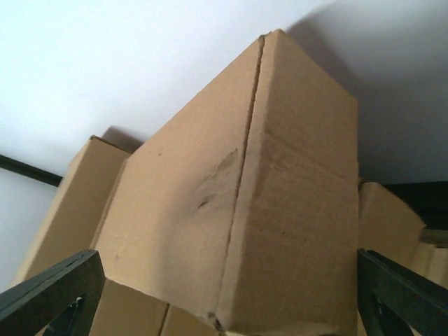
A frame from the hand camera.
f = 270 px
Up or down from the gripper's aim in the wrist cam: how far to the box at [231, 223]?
up by 27 millimeters
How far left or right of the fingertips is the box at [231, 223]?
right by 1 millimeter
